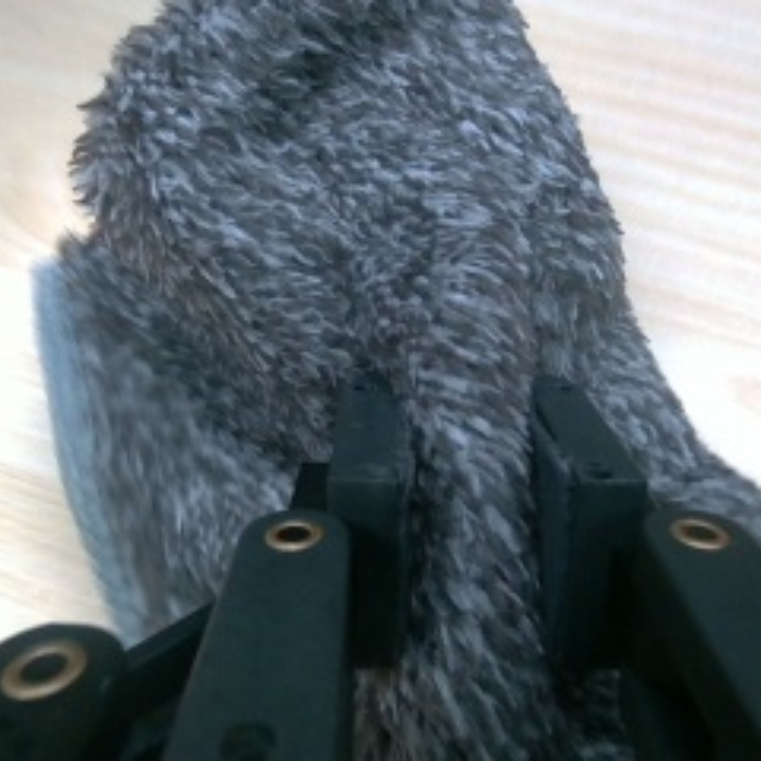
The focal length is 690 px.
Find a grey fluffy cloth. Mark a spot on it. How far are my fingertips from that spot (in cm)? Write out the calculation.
Where the fingertips would meet: pixel (452, 420), depth: about 11.2 cm
Grey fluffy cloth: pixel (340, 188), depth: about 10.2 cm
Forward = object depth - fingertip depth = 10.2 - 11.2 = -1.0 cm
Right of the fingertips: about -1.7 cm
Down from the fingertips: about -3.5 cm
Total distance = sqrt(forward^2 + right^2 + down^2) = sqrt((-1.0)^2 + (-1.7)^2 + (-3.5)^2) = 4.0 cm
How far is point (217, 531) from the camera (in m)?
0.094
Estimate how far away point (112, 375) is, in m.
0.103
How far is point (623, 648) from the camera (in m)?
0.075
